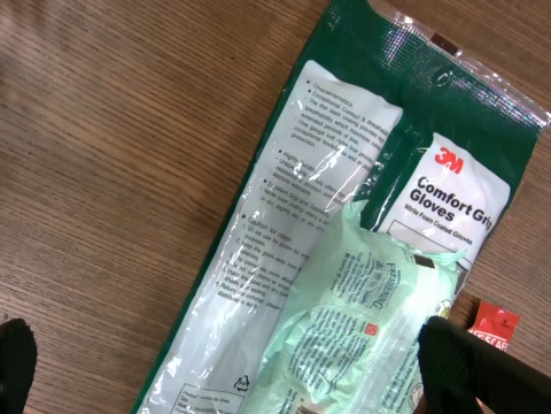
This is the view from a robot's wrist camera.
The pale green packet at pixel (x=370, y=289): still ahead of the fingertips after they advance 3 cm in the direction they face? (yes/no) yes
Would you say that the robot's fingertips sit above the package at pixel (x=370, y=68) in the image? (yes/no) no
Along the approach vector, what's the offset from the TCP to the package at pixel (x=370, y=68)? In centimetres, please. roughly 12.0 cm
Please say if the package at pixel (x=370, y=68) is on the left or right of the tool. right
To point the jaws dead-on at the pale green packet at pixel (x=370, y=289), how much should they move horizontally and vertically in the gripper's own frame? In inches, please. right: 2.3 in and down: 0.9 in
